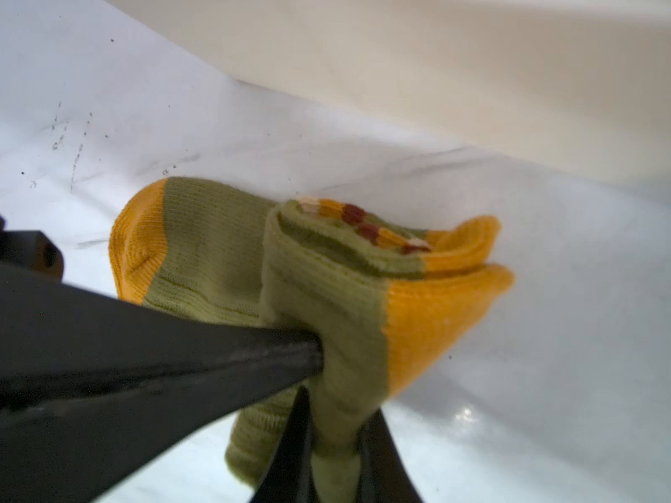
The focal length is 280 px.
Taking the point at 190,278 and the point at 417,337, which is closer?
the point at 417,337

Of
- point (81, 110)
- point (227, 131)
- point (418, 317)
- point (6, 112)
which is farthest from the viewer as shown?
point (6, 112)

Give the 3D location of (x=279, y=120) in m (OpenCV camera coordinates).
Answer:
(-0.023, -0.050, 0.113)

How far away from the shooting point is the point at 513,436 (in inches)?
3.95

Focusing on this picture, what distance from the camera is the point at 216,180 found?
128 mm

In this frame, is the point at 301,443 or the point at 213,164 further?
the point at 213,164

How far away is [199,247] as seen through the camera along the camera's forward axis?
0.404 feet

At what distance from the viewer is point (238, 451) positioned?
9.4 centimetres

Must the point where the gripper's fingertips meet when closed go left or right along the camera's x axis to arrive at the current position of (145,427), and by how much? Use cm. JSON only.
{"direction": "left", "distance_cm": 3.0}

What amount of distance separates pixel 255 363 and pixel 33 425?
0.112 feet

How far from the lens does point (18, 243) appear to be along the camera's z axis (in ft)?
0.270

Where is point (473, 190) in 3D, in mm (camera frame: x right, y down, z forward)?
(46, -19, 93)

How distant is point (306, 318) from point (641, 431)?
0.343 feet

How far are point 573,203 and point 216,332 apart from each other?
104 millimetres

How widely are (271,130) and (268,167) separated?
1.4cm

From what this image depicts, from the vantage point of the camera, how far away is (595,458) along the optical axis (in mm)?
92

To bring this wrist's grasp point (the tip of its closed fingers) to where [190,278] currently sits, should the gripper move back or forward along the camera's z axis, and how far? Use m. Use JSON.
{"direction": "forward", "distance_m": 0.030}

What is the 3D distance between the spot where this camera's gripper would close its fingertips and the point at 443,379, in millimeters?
43

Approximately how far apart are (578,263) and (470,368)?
46 millimetres

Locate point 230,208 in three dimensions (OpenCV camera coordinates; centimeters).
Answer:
(-4.4, -1.7, 11.8)

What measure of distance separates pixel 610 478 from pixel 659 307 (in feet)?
0.173

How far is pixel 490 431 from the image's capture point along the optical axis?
103mm

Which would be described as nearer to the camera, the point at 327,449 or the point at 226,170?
the point at 327,449

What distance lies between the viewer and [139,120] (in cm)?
14.0

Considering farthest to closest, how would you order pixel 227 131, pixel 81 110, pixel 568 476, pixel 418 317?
pixel 81 110 → pixel 227 131 → pixel 568 476 → pixel 418 317

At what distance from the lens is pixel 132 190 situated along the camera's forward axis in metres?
0.148

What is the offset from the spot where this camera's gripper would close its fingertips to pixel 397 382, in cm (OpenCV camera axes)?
(1.8, -1.5, -2.4)
